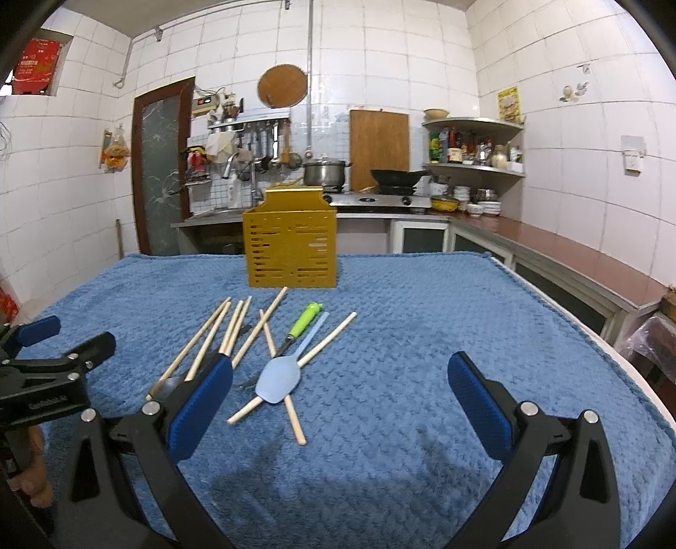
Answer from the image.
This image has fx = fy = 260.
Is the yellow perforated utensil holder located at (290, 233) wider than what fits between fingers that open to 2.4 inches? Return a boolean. true
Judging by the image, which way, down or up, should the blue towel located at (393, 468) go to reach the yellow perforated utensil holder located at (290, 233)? up
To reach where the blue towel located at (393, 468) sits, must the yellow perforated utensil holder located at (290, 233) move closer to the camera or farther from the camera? closer
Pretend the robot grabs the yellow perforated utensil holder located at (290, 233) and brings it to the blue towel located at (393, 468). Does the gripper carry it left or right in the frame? right
